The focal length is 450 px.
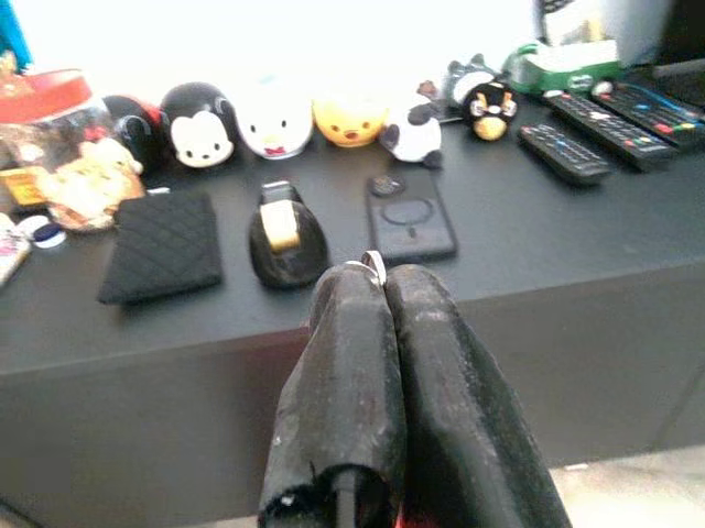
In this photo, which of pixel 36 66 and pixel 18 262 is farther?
pixel 36 66

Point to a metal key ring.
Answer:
[372, 261]

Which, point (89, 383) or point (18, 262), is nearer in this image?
point (89, 383)

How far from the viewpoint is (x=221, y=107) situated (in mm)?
567

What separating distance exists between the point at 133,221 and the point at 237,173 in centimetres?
15.8

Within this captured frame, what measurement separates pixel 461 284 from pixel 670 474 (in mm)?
714

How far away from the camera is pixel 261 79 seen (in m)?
0.540

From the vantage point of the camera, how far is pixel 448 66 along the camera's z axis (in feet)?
2.144

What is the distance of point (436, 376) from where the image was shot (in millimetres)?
60

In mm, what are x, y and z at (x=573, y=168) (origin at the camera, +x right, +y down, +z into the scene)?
(235, -92, 463)

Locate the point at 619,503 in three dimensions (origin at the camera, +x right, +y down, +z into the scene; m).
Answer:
(0.459, 0.416, 0.750)

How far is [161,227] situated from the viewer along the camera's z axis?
1.429 ft

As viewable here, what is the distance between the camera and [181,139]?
54.3cm

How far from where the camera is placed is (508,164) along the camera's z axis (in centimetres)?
51.5

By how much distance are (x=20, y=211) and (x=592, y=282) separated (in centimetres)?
62.0

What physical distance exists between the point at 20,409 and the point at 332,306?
408 millimetres

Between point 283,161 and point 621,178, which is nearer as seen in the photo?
point 621,178

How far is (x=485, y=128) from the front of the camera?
0.559 meters
